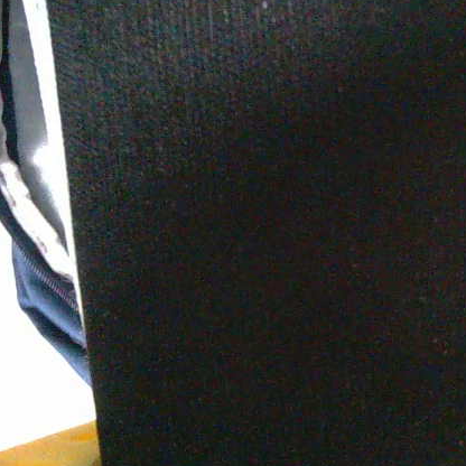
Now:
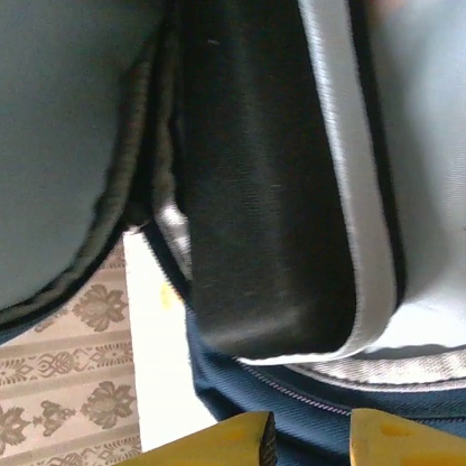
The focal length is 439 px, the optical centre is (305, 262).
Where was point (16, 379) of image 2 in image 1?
out of view
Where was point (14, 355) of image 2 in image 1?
out of view
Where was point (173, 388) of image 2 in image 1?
out of view
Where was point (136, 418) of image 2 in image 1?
out of view
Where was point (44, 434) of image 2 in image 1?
out of view
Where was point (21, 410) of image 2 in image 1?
out of view
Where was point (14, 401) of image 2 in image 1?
out of view
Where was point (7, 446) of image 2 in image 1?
out of view
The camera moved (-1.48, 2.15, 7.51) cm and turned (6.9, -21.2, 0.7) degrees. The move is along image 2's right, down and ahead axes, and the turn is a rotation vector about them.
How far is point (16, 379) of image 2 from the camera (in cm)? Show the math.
Same point in image 1: out of view, so can't triangulate
Depth ≈ 56.3 cm
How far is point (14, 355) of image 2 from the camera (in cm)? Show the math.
Same point in image 1: out of view, so can't triangulate
Depth ≈ 56.4 cm
